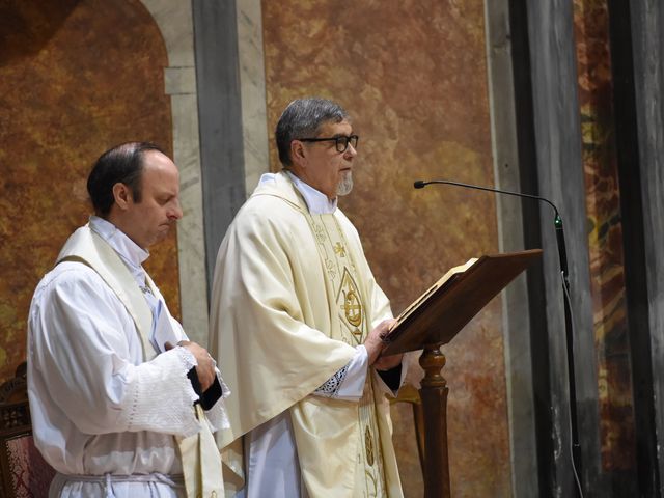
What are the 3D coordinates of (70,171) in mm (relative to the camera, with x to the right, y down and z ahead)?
(-1300, -384, 10461)

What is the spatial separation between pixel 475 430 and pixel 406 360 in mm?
4105

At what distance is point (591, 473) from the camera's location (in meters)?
12.1

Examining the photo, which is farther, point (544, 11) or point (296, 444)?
point (544, 11)

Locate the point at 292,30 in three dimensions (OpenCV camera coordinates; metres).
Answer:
(-0.22, -1.19, 11.45)

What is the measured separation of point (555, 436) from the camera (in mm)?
11906

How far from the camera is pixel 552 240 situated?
11.9 metres

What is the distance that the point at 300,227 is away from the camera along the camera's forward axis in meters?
8.16

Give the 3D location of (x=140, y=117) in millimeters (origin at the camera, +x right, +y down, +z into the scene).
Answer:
(-976, -670, 10750)

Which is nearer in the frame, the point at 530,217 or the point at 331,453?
the point at 331,453

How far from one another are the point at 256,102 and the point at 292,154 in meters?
2.79

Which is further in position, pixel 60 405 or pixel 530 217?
pixel 530 217

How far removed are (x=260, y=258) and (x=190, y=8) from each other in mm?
3415

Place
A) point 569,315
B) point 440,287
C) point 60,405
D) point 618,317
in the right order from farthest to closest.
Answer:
point 618,317, point 569,315, point 440,287, point 60,405

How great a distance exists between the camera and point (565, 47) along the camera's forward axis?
12.2 meters

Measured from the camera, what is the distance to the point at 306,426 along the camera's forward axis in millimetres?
7637

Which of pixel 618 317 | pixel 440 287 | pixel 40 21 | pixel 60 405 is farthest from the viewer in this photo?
pixel 618 317

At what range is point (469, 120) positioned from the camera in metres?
12.2

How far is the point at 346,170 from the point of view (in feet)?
27.7

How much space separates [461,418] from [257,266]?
4457mm

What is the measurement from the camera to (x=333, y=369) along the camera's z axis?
24.9ft

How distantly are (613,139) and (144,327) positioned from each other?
6922 mm

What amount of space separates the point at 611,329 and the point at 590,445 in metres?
0.72
